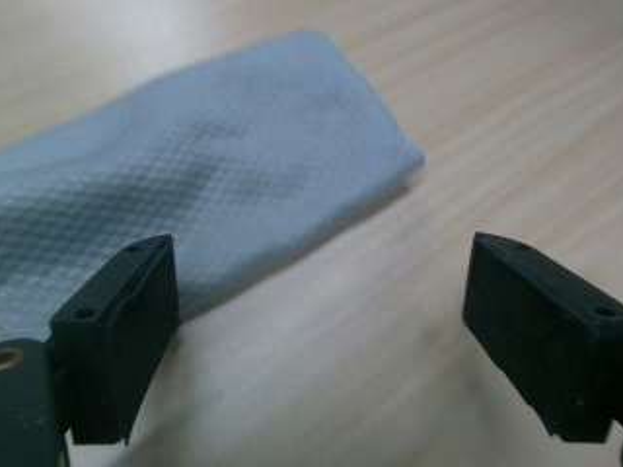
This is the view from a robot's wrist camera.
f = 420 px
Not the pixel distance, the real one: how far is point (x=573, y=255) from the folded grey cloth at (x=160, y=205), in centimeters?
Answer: 12.2 cm
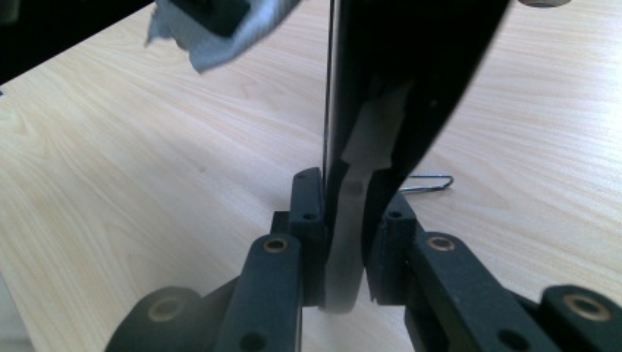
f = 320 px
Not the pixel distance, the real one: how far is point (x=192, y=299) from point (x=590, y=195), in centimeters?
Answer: 22.9 cm
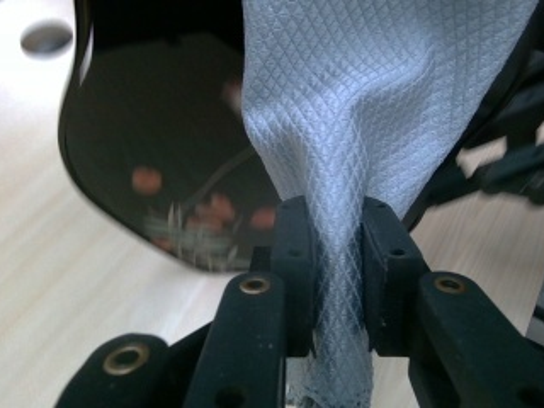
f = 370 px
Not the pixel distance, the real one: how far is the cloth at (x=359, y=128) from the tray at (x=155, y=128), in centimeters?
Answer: 10.4 cm
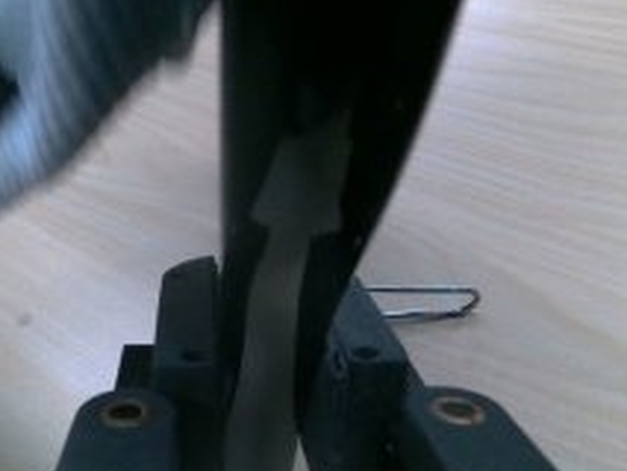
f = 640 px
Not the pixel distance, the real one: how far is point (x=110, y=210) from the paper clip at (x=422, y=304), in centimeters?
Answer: 13.8 cm
